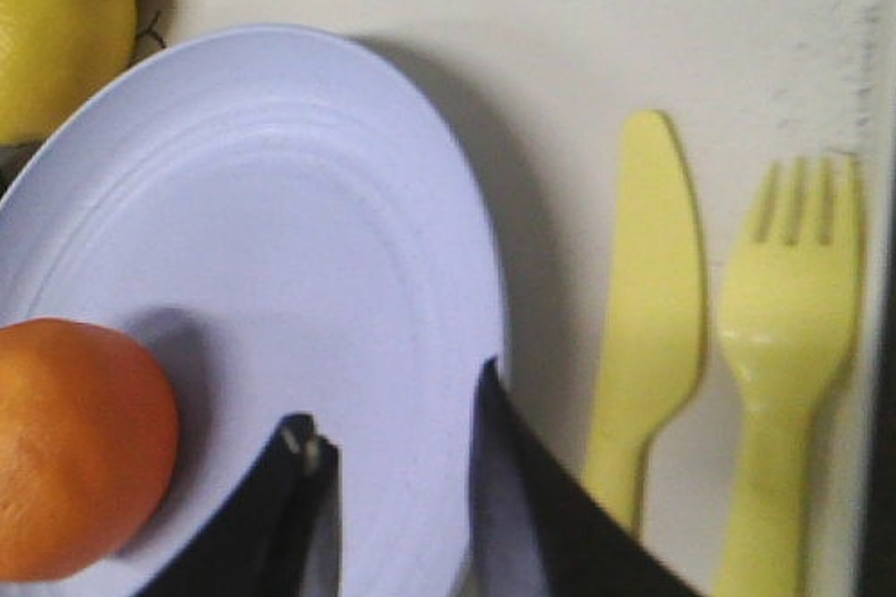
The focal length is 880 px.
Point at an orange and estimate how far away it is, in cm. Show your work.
Location: (42, 458)
Endpoints: (44, 320), (44, 579)
Size in pixels = 579 − 320 = 259 px
True size ≈ 6.7 cm
Distance from the camera = focal length × true size ÷ size in pixels = 880 × 6.7 ÷ 259 = 22.8 cm
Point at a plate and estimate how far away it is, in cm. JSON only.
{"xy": [262, 207], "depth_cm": 28.4}
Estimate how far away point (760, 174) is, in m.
0.197
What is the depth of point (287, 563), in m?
0.086
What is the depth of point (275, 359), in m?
0.261
